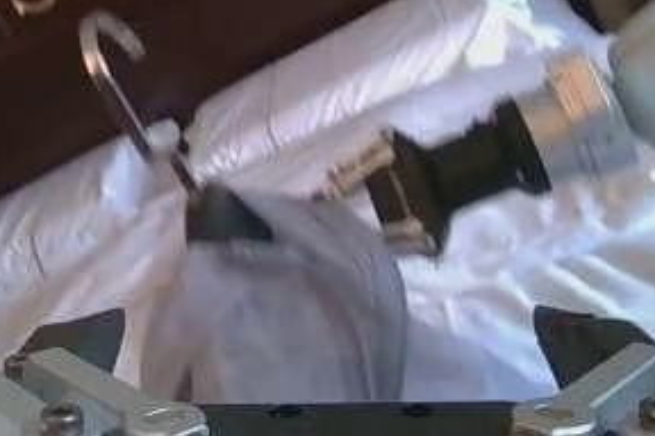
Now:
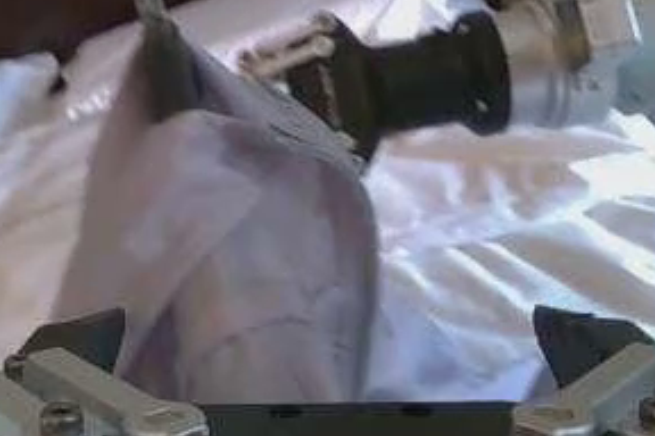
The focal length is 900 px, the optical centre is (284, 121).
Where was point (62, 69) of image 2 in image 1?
[184, 133]
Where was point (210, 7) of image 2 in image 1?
[311, 57]
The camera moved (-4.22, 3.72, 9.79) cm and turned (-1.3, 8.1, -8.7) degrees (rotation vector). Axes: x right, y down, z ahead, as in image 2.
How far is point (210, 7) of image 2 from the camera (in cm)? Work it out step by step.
Match in image 1: (311, 57)
Lens distortion: small
Corrected for the turn = (311, 57) rotated by (1.3, -8.1, 8.7) degrees = (195, 31)
Shift in y = 31 - 7 = 24 px
Pixels from centre = 31 - 121 = -90 px
Depth = (focal length · move down - pixels from centre · move ahead) / shift = (900 · 3.72 - (-90) · 9.79) / 24 = (3348 - (-881.1)) / 24 = 4229.1 / 24 = 176.2 cm
